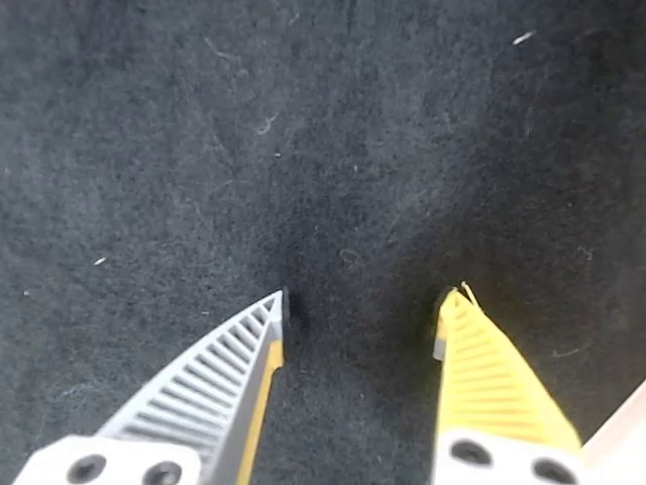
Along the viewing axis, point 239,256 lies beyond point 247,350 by 27 millimeters.
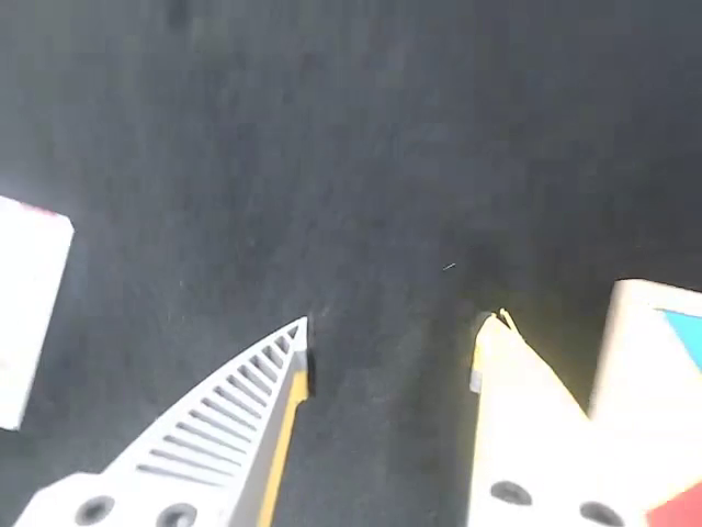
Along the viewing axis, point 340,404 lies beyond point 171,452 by 140 millimeters.
